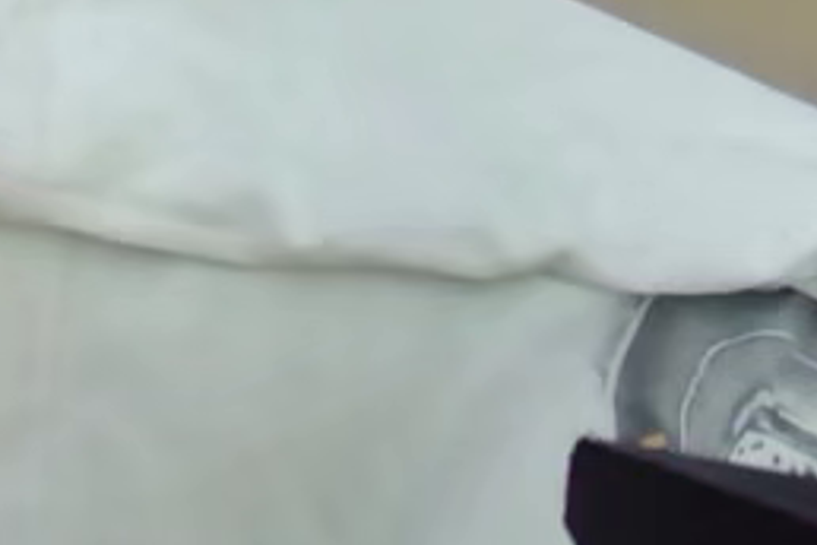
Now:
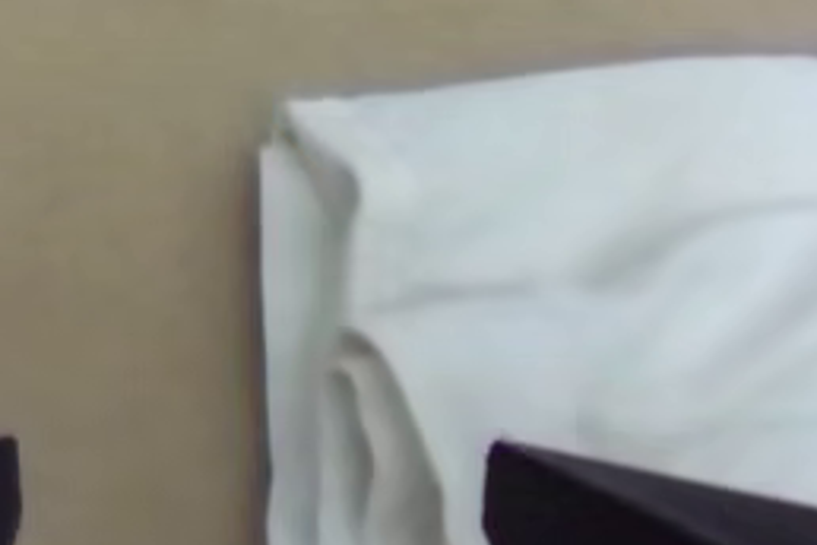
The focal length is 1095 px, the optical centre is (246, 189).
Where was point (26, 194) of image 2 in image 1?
out of view
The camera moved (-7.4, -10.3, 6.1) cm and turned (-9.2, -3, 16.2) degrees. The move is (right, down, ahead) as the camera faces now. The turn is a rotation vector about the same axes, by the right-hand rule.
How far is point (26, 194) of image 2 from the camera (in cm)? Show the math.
In image 1: out of view, so can't triangulate
Depth: about 19.7 cm
